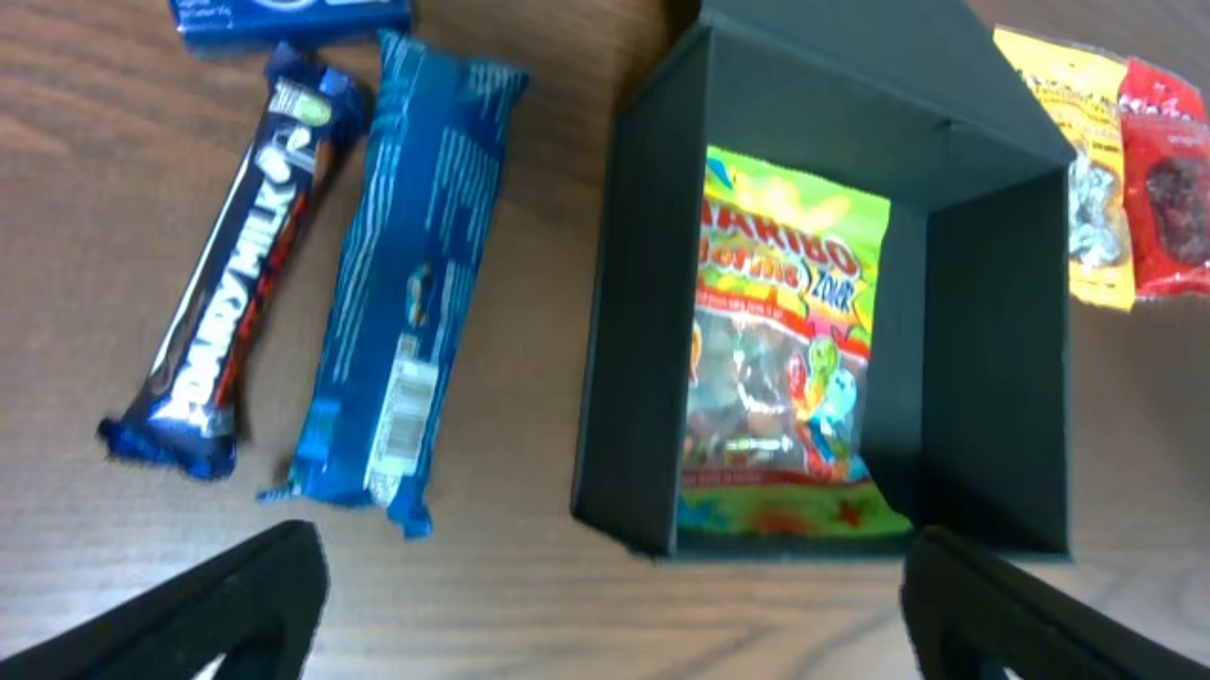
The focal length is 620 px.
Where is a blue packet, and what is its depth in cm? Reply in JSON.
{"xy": [447, 97], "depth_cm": 21.3}
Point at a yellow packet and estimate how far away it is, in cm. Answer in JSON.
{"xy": [1072, 76], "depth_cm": 38.4}
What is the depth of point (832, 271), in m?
0.30
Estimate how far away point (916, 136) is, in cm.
26.6
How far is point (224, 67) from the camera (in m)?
0.22
